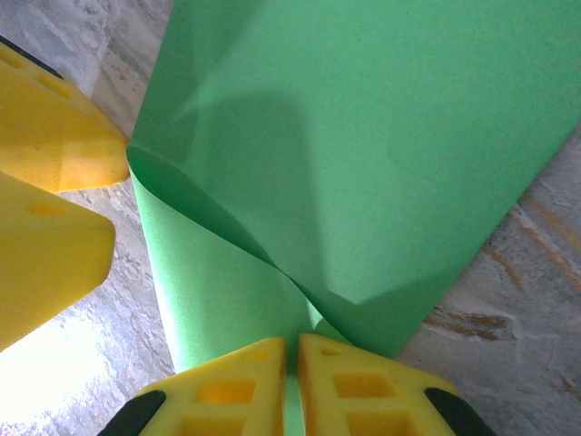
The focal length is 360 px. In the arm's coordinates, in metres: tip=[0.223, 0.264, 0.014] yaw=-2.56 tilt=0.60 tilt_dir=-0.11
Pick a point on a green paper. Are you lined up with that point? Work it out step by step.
Green paper: at (329, 152)
Spot straight below the gripper: (295, 352)
Gap right in the image ≈ 0.010 m
Gap up in the image ≈ 0.052 m
Image right, in the arm's axes = (cos(yaw), sin(yaw)) = (cos(-2.56), sin(-2.56)) = (-0.836, -0.549)
Image up, in the arm's axes = (-sin(yaw), cos(yaw)) = (0.549, -0.836)
Move = gap right × image right + gap up × image up = 0.010 × (-0.836, -0.549) + 0.052 × (0.549, -0.836) = (0.020, -0.049) m
Target = tip + move = (0.223, 0.264) + (0.020, -0.049) = (0.243, 0.215) m
Length of the move = √(0.020² + (-0.049)²) = 0.053 m
Lined up (within 0.02 m)? 0.053 ≥ 0.02, so no
